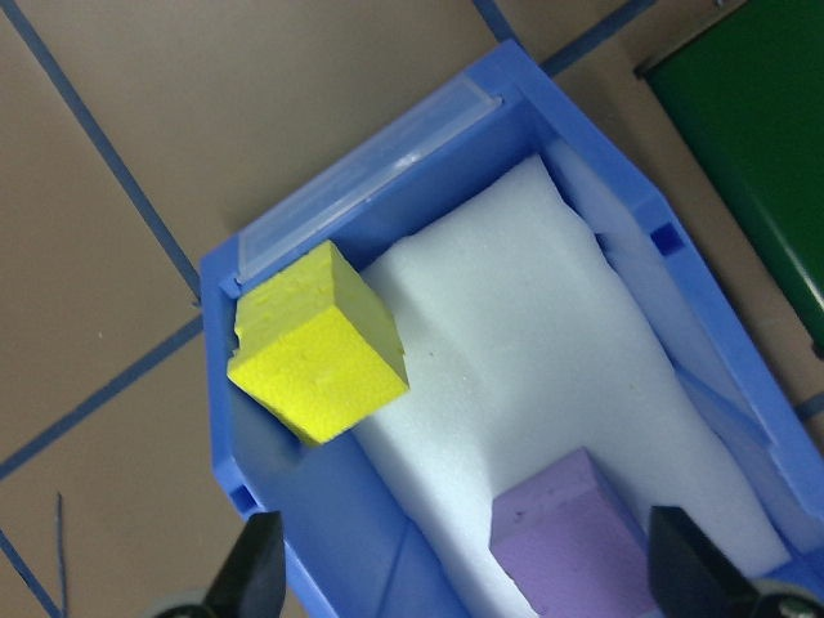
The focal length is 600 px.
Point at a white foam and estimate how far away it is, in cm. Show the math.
Pixel: (536, 361)
Edge pixels: (409, 515), (663, 355)
Span in the image = √((663 − 409)² + (515 − 355)²) = 300 px
Physical span ≈ 16.8 cm
Distance = focal length × physical span / span in the image = 600 × 16.8 / 300 = 33.6 cm
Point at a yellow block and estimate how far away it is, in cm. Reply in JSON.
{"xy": [318, 357], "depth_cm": 25.9}
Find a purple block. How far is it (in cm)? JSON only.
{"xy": [568, 541], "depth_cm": 28.3}
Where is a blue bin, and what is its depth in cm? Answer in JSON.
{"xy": [358, 560], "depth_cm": 29.1}
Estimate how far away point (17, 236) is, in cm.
39.3
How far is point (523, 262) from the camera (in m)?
0.319
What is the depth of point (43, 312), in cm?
39.8
